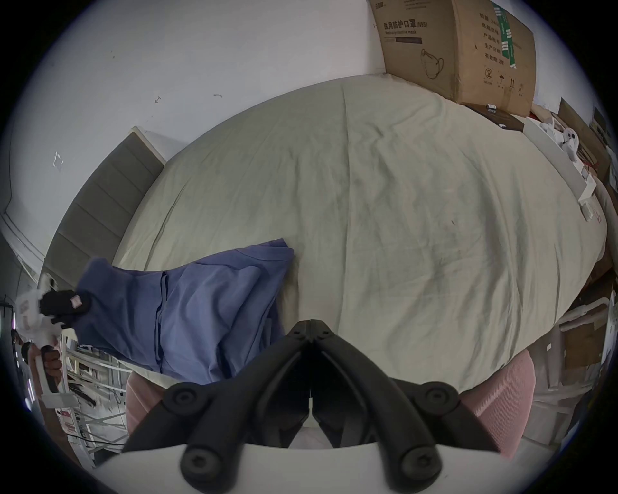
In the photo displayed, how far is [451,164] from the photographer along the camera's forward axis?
0.703ft

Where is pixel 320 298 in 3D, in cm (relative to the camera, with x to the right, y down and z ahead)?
(1.2, 5.3, 18.4)

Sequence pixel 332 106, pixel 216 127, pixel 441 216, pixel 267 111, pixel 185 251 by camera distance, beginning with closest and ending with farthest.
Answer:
pixel 441 216
pixel 185 251
pixel 332 106
pixel 267 111
pixel 216 127

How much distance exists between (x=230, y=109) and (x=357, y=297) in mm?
1131

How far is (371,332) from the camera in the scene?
0.503 ft

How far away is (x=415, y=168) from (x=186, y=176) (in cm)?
66.4

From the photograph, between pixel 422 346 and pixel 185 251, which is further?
pixel 185 251

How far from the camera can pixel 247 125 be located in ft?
1.845

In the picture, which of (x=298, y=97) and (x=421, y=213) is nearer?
(x=421, y=213)

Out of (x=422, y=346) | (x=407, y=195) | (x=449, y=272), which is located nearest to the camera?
(x=422, y=346)

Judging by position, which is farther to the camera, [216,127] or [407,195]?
[216,127]

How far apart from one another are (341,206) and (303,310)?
5.45 inches

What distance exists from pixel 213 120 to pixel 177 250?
942 millimetres

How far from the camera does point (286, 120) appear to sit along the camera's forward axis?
462mm

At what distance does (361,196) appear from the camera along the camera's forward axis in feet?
0.763

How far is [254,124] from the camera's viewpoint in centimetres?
53.7

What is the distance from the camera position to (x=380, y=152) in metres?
0.266

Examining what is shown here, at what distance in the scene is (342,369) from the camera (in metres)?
0.061

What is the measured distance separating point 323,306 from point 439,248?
0.466 feet

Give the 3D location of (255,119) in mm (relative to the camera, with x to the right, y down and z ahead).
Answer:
(-205, -493, 576)

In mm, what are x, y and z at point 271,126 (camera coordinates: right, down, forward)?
(-113, -369, 471)

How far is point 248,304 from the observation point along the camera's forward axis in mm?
172

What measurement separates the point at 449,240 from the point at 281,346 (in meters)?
0.201
